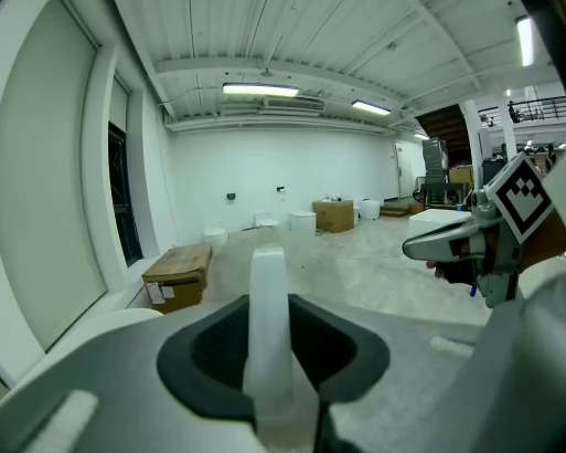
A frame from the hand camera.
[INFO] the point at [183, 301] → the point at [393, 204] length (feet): 18
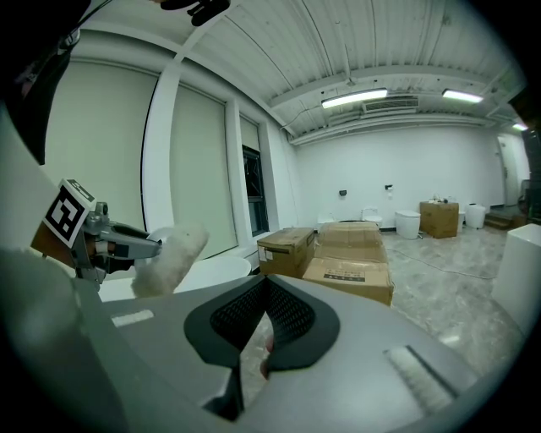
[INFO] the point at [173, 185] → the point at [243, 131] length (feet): 5
